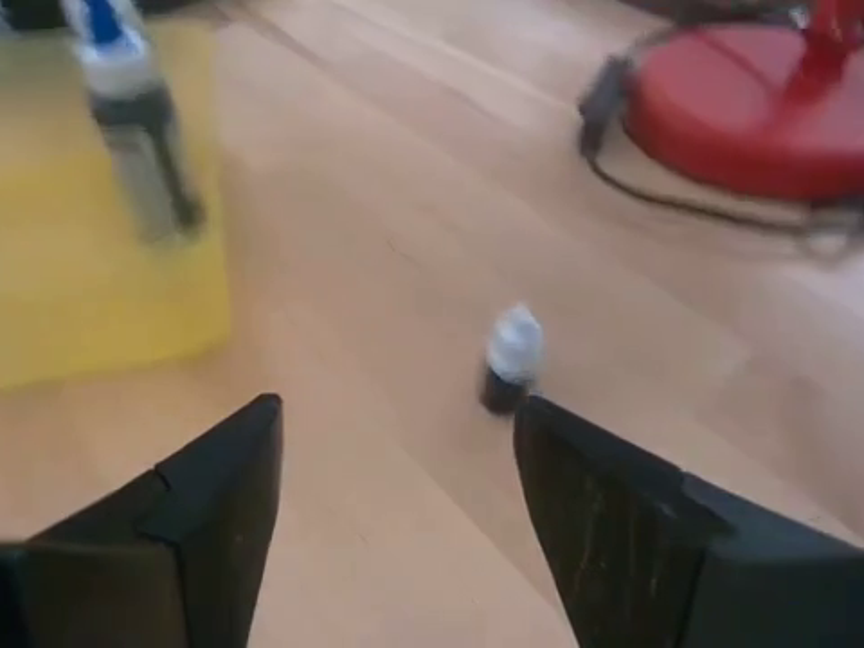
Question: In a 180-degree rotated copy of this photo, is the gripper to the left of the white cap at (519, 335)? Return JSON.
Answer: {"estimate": "no"}

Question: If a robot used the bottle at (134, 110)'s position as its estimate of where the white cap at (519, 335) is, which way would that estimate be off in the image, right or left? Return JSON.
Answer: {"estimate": "left"}

